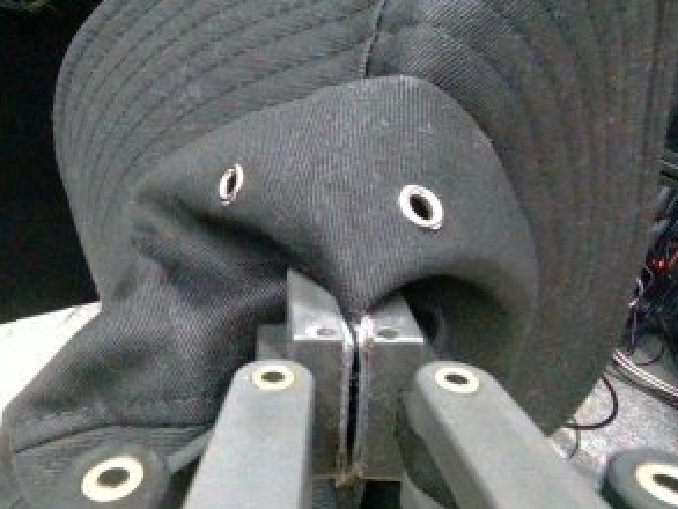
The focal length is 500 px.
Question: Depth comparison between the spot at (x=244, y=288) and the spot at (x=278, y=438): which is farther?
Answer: the spot at (x=244, y=288)

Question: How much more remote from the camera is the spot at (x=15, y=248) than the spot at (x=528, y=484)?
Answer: 97.1 cm

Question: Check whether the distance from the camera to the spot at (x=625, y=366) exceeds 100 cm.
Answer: yes

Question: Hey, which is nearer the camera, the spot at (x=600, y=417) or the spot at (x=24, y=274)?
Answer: the spot at (x=24, y=274)

